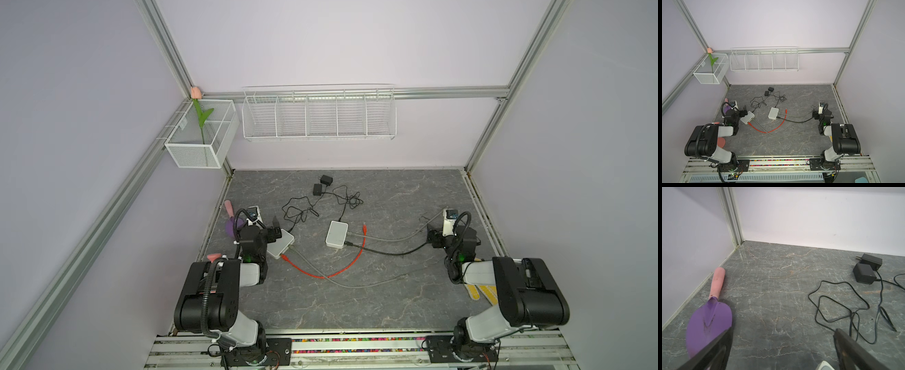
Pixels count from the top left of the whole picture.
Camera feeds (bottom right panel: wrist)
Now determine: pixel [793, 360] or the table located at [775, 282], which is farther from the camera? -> The table located at [775, 282]
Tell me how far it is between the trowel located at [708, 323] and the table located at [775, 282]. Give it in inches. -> About 6 inches
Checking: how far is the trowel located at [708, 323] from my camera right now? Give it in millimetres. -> About 172 millimetres
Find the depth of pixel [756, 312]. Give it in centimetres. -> About 22 centimetres
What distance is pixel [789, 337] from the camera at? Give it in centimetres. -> About 18 centimetres
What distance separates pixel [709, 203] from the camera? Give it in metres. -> About 0.31 metres
